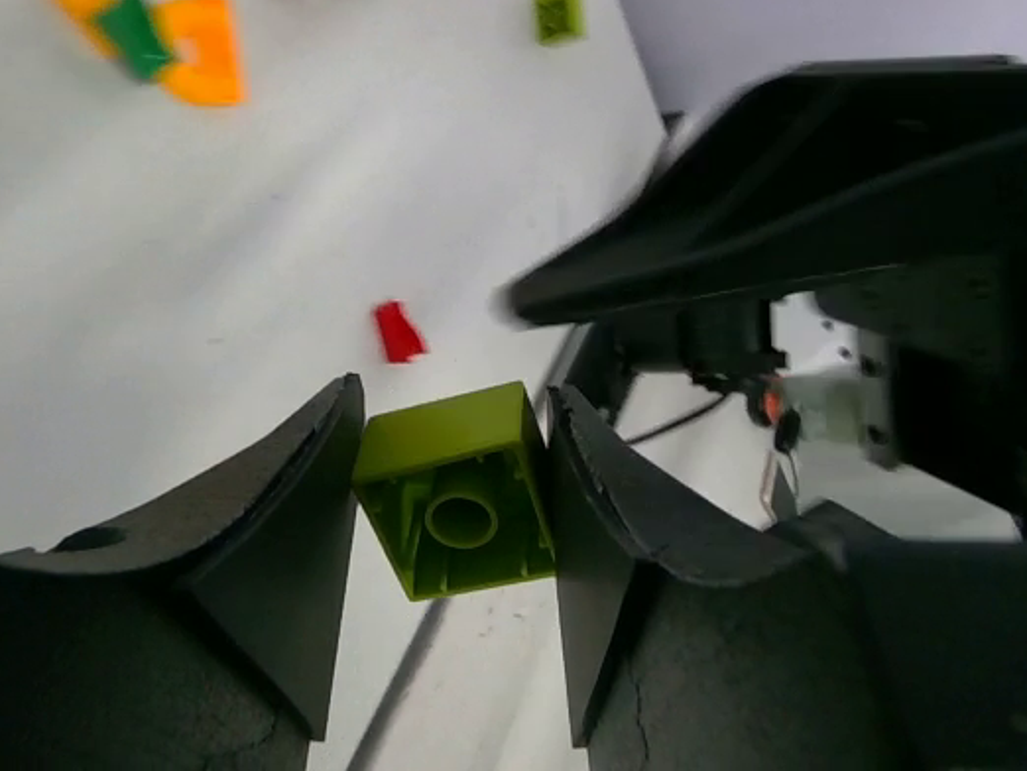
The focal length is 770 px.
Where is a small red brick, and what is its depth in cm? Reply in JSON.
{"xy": [396, 331], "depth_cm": 42.8}
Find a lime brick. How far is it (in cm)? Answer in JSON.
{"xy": [557, 8], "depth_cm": 57.5}
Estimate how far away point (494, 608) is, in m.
0.498
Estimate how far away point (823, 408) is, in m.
1.096
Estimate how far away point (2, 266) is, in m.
0.273
